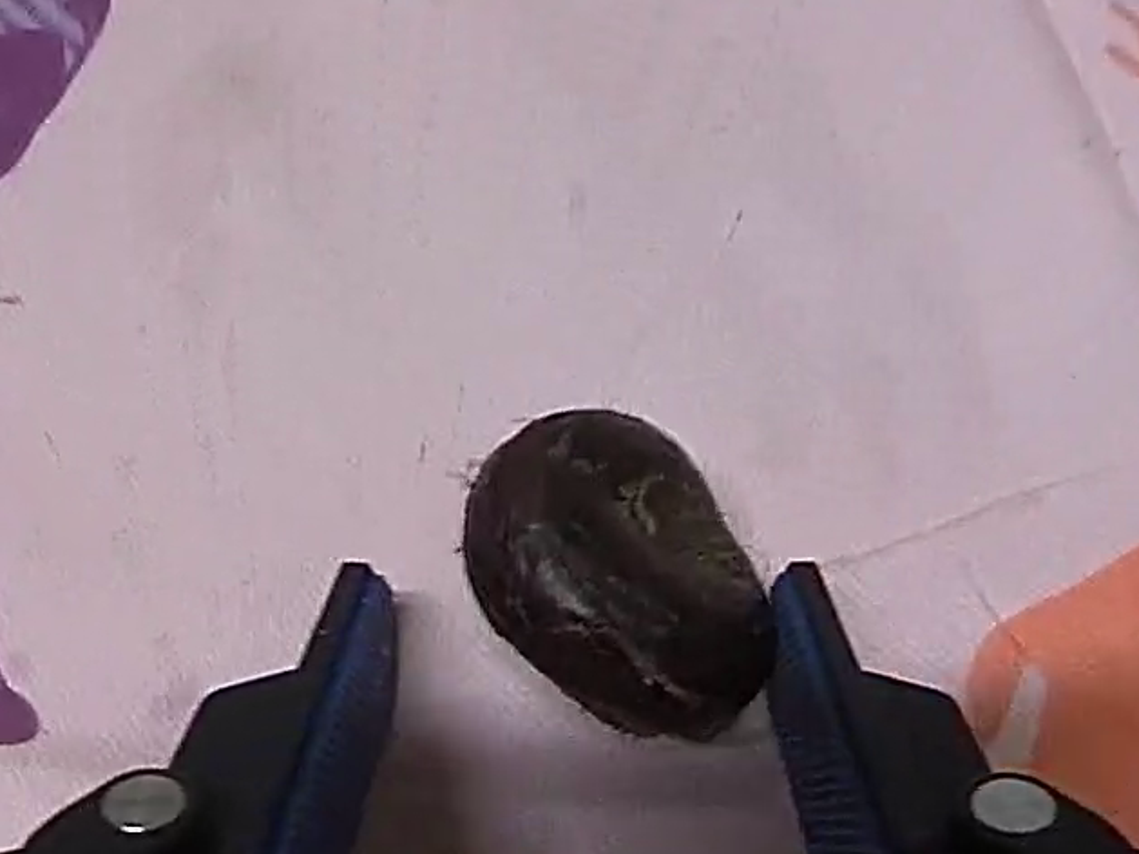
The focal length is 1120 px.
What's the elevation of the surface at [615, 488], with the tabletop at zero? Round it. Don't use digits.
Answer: two centimetres
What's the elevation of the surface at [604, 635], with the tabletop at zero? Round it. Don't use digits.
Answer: two centimetres
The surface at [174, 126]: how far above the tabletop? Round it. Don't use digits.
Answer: zero centimetres
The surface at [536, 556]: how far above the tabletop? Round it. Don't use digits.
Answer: two centimetres
